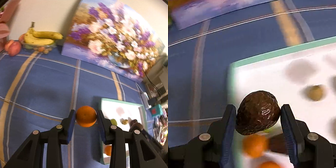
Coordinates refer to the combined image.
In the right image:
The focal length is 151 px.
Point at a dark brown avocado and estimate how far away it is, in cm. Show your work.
Position in the image: (258, 111)
Edges: (248, 94), (262, 131)
Size in pixels = sqrt((262 - 248)**2 + (131 - 94)**2) = 40 px
Real size ~ 3.2 cm
Depth = focal length * real size / size in pixels = 151 * 3.2 / 40 = 12.1 cm
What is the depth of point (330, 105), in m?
0.204
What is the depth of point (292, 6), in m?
0.351
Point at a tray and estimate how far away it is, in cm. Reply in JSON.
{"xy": [304, 46], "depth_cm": 24.8}
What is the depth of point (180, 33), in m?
0.405
